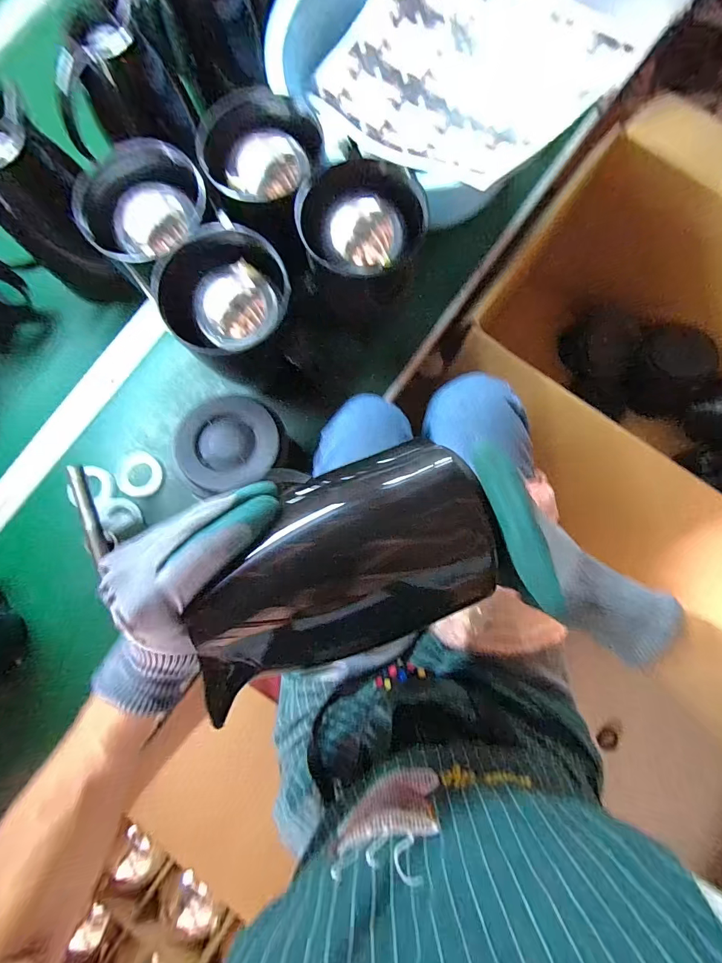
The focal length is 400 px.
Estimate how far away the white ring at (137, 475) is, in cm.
54.9
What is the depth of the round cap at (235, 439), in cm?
43.3
